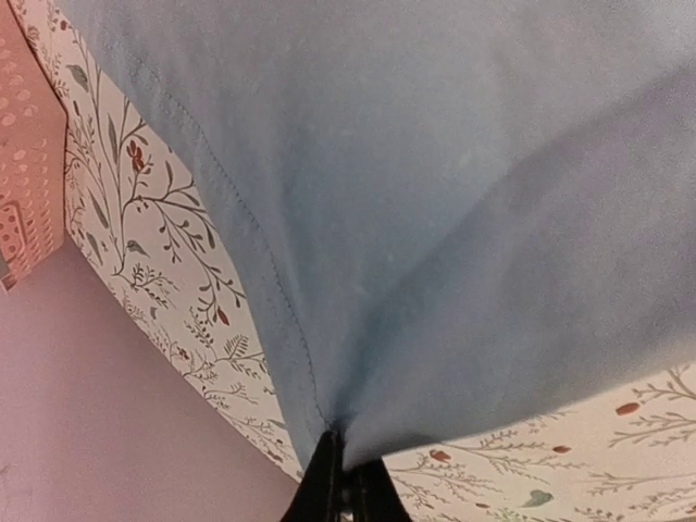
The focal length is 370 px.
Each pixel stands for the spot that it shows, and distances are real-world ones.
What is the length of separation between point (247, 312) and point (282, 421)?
0.101 m

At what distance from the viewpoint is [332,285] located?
0.415 ft

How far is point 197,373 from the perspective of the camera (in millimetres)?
270

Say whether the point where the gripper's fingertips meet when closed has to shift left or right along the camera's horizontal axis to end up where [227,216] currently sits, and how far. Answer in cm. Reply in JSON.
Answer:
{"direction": "left", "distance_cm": 4.5}

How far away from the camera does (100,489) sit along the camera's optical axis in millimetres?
246

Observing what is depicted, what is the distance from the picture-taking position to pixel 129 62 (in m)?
0.120

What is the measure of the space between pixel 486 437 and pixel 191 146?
16.4cm

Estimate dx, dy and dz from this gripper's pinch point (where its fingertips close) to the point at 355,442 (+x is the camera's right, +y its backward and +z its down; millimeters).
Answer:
(2, 10, -6)

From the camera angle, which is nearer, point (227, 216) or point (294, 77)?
point (294, 77)

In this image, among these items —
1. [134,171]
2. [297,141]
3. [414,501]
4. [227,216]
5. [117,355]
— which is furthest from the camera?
[117,355]

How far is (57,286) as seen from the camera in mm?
300

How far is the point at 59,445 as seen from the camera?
243mm

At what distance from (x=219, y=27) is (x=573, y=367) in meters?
0.148

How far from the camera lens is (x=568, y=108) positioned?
64 millimetres

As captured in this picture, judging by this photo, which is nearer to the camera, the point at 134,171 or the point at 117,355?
the point at 134,171

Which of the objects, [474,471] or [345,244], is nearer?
[345,244]

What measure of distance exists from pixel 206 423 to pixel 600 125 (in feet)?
1.194

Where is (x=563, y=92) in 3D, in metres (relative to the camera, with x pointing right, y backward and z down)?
(0.045, -0.063, -0.034)

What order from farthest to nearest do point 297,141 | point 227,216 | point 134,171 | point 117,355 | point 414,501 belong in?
1. point 117,355
2. point 414,501
3. point 134,171
4. point 227,216
5. point 297,141

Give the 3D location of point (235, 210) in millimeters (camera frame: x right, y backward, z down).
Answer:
(-41, -133, -17)

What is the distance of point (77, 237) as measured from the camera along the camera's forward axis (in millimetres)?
274

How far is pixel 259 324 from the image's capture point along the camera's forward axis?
165 millimetres

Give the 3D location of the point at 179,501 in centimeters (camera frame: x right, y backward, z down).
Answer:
(-15.9, -28.0, 23.7)

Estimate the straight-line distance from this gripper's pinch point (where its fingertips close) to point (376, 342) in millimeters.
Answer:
43

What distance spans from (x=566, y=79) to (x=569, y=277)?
1.90 inches

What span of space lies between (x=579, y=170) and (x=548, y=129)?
0.44 inches

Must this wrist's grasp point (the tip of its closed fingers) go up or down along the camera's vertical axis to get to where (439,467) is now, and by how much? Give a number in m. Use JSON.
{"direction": "down", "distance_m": 0.056}
